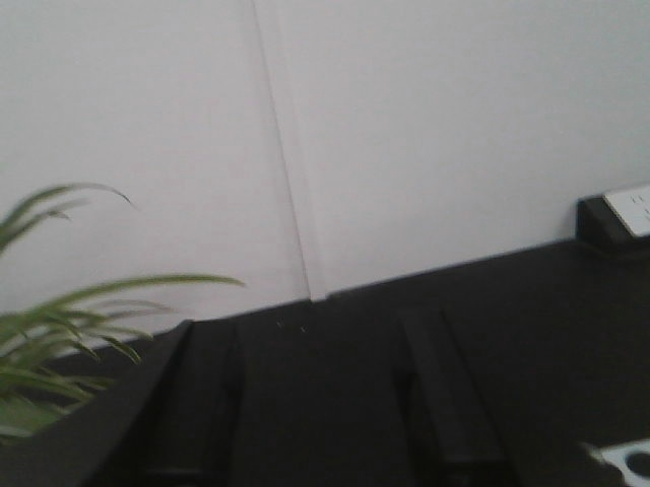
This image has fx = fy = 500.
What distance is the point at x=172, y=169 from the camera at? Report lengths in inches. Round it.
Approximately 27 in.
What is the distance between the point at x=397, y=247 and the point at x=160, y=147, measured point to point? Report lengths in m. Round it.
Approximately 0.38 m.
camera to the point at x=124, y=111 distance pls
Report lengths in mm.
Approximately 643 mm.
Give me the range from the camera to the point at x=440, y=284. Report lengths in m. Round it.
Approximately 0.75 m.
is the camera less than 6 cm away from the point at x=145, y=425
No.
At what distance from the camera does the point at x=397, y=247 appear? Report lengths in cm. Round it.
Approximately 78 cm.
